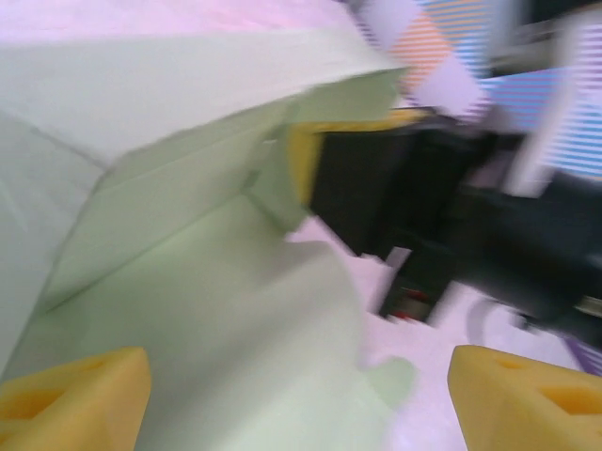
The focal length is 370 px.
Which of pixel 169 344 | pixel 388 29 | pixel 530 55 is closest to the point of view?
pixel 530 55

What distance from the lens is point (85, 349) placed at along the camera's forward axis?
7.87 inches

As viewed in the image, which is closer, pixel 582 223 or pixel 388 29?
pixel 582 223

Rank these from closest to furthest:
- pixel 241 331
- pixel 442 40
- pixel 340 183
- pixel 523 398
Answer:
pixel 523 398 < pixel 340 183 < pixel 241 331 < pixel 442 40

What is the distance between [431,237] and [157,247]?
7.03 inches

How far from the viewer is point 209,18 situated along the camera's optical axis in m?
0.412

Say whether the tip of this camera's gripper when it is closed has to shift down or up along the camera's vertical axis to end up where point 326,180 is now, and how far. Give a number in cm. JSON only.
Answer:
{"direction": "up", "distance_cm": 5.5}

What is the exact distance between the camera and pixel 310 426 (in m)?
0.248

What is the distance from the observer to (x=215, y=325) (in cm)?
24.4

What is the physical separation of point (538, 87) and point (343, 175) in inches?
18.97

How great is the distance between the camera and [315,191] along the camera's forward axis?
16.4 centimetres

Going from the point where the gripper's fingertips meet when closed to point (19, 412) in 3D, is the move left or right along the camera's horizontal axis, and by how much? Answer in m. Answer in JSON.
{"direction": "left", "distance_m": 0.054}

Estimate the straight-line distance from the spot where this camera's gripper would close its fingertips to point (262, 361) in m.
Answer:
0.172

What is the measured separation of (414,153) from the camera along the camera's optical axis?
0.135 metres

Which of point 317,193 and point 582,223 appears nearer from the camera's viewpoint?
point 582,223

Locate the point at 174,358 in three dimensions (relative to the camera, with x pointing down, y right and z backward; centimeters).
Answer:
(8.0, -7.3, -22.2)

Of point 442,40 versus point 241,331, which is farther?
point 442,40

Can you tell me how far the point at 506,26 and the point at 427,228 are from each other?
70 mm

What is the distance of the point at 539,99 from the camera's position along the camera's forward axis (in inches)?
19.30

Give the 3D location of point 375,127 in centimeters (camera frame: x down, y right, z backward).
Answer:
(-4.0, 3.2, -14.7)

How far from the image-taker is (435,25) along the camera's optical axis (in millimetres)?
575

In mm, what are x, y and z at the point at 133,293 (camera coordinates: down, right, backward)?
(41, -100, -226)

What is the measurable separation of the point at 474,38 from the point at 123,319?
587mm

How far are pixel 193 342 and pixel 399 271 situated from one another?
15.5 centimetres

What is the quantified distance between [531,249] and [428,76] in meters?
0.557

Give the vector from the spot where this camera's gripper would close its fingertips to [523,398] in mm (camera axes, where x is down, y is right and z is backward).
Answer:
(-5, 40, 28)

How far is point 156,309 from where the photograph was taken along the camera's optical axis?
9.02 inches
